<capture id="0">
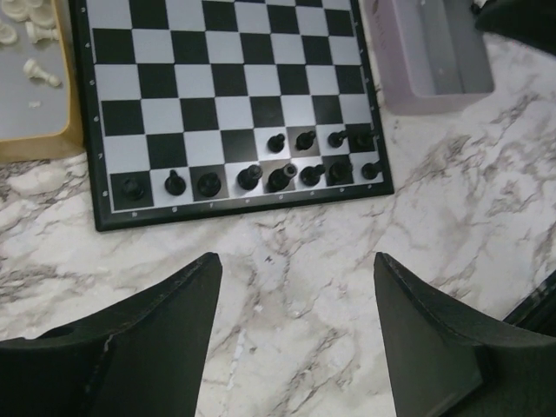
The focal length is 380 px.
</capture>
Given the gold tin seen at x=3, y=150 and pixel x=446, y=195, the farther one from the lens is pixel x=446, y=195.
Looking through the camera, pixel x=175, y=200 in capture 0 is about 33.3 centimeters away.
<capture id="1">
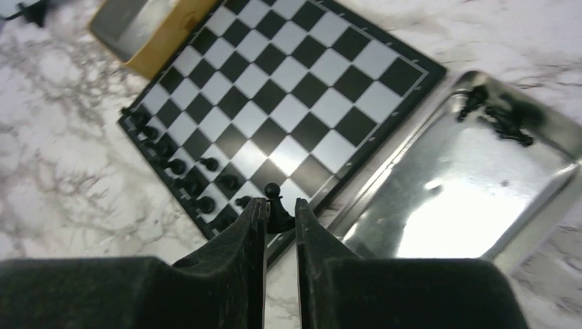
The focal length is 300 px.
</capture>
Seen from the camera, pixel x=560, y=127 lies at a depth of 22.0 centimeters.
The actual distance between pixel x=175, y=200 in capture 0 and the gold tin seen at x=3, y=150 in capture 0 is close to 12.4 centimeters.
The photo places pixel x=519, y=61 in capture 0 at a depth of 48.2 centimeters.
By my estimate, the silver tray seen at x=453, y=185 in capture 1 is 26.2 centimeters from the camera.
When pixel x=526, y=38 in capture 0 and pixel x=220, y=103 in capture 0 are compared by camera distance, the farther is pixel x=220, y=103 in capture 0.
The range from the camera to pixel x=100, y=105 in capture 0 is 32.9 centimeters.
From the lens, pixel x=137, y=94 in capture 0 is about 33.8 centimeters away.
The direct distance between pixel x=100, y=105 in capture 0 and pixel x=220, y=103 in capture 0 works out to 9.9 centimeters.
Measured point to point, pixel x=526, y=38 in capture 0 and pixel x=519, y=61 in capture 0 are 29.0 centimeters apart.
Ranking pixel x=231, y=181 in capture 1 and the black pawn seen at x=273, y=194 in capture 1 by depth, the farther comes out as pixel x=231, y=181 in capture 1.
